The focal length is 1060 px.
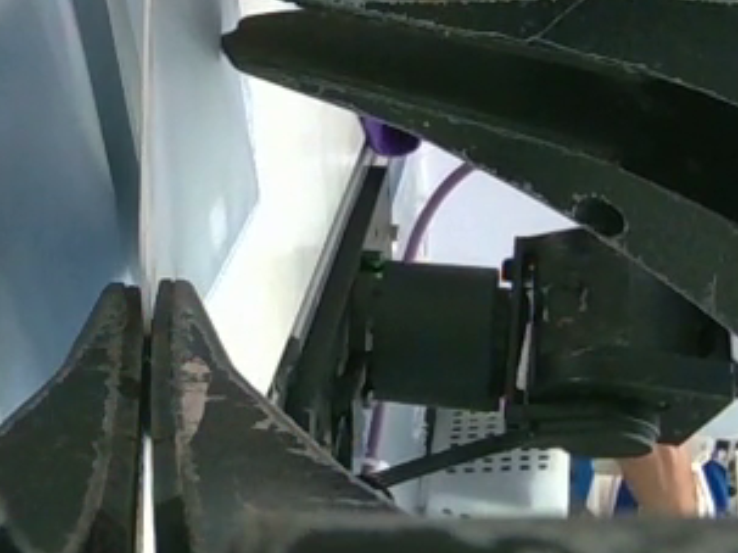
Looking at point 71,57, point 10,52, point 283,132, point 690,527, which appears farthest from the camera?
point 283,132

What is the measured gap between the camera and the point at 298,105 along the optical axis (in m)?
0.38

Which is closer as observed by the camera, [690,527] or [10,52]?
[690,527]

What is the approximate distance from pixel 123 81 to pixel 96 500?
0.361 feet

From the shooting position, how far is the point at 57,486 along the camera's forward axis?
77 mm

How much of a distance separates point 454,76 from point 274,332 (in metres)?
0.18

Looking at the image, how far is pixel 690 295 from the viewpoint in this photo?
20.3cm

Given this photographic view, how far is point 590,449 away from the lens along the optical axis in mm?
434

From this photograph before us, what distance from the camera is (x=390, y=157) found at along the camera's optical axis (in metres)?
0.59

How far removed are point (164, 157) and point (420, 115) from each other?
0.162 feet

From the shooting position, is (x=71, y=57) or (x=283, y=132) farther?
(x=283, y=132)

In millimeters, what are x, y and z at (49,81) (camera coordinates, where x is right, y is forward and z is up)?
(-48, 152, 29)

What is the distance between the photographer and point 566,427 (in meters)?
0.43

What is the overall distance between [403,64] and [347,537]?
0.18 meters

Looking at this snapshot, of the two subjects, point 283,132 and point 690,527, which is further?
point 283,132

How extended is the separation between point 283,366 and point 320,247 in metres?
0.07

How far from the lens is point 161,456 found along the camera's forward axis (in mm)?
87

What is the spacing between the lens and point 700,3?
174mm

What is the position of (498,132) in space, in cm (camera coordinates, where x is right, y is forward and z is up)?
(2.3, 20.2, 2.7)

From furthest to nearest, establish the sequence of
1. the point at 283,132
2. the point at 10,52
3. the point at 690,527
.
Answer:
the point at 283,132, the point at 10,52, the point at 690,527

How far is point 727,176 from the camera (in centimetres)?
19.8

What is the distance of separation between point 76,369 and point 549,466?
1.701 ft

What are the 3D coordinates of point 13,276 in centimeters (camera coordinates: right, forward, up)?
(-5.0, 14.3, 0.0)
